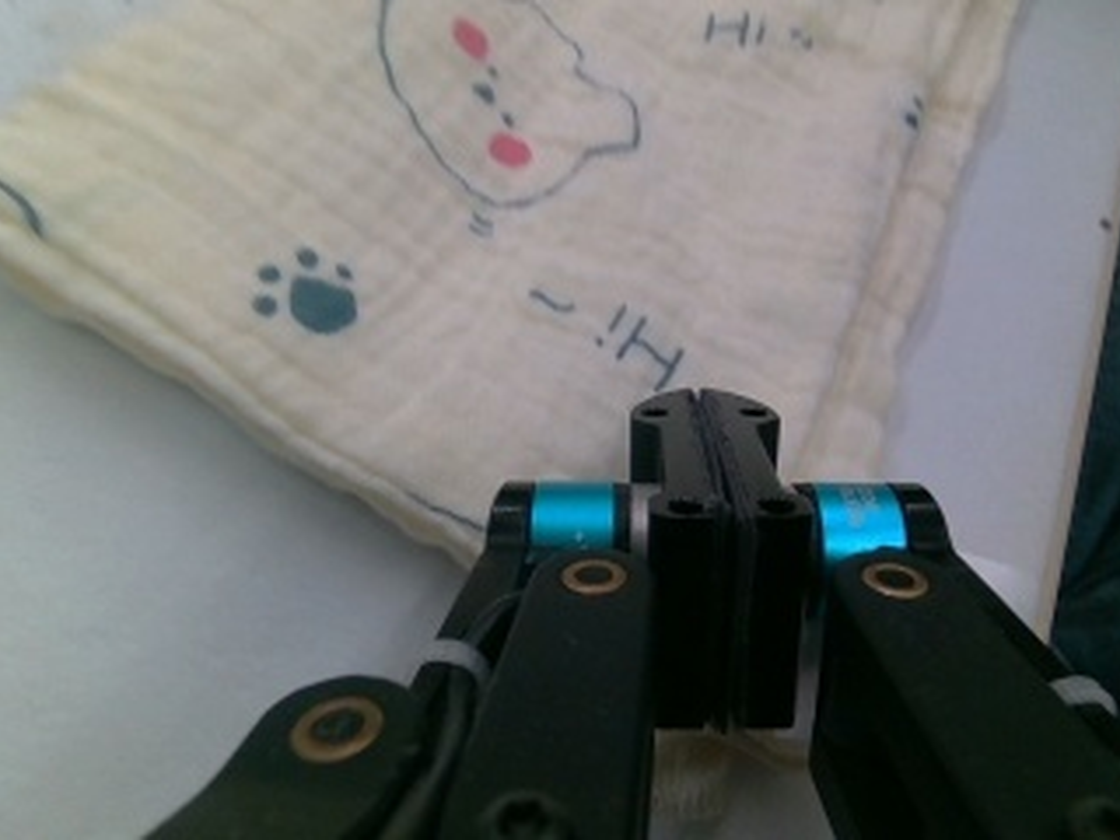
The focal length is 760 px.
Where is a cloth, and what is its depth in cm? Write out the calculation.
Pixel: (446, 218)
Opposite edges: (15, 280), (922, 280)
Size in pixels = 922 - 15 = 907 px
True size ≈ 15.3 cm
Distance = focal length × true size / size in pixels = 760 × 15.3 / 907 = 12.8 cm
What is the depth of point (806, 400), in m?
0.133
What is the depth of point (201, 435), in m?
0.114
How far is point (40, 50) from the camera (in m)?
0.148
